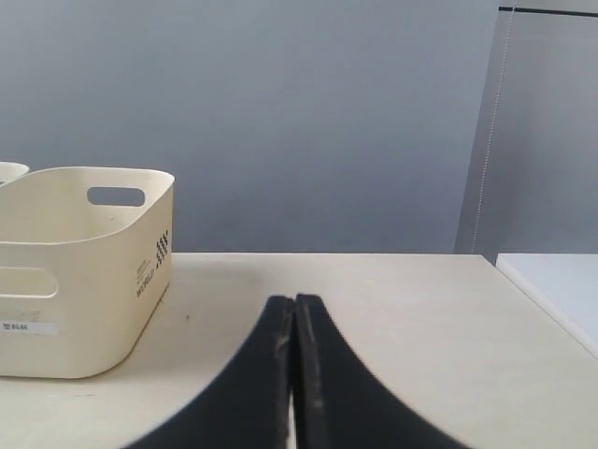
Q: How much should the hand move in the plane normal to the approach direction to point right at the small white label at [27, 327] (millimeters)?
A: Left: 235 millimeters, down: 172 millimeters
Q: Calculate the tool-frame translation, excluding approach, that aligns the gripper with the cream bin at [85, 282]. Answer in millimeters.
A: Left: 179 millimeters, down: 129 millimeters
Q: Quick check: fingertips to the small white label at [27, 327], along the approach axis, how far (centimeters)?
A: 24.7 centimeters
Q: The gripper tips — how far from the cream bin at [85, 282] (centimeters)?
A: 33.3 centimeters
